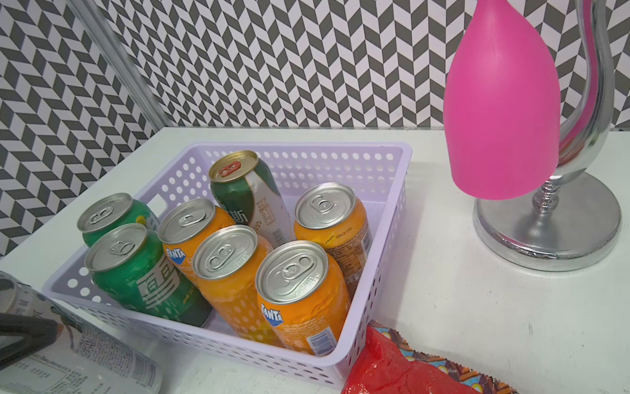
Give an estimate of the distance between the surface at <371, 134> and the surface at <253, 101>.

~25.7 cm

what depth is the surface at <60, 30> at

~69.5 cm

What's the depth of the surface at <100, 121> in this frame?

~76.2 cm

